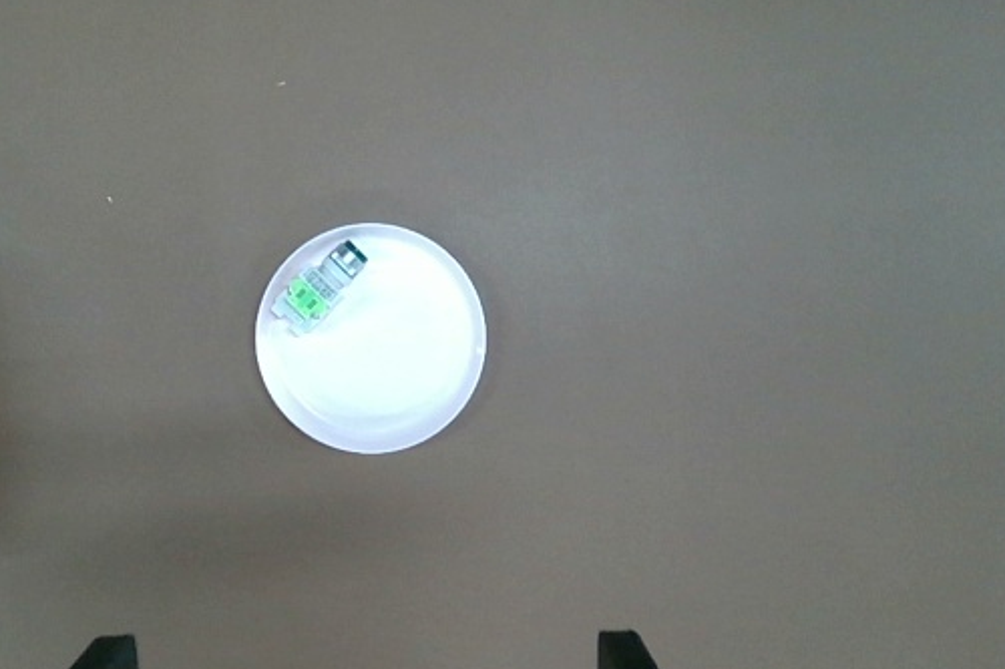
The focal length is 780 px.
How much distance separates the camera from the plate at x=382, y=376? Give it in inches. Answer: around 25.2in
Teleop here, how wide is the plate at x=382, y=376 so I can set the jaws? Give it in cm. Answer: around 18.4cm
